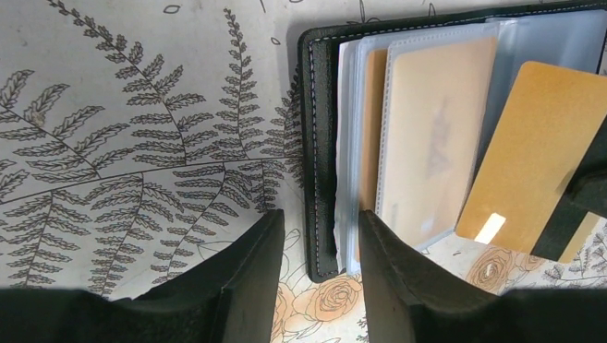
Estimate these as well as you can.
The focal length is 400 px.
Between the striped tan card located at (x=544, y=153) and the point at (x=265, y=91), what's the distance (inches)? about 4.4 in
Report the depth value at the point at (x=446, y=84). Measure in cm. about 14.1 cm
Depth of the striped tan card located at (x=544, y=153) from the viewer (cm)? about 15.3 cm
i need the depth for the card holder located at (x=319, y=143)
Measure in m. about 0.138 m
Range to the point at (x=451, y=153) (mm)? about 157 mm
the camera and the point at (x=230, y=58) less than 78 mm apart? no
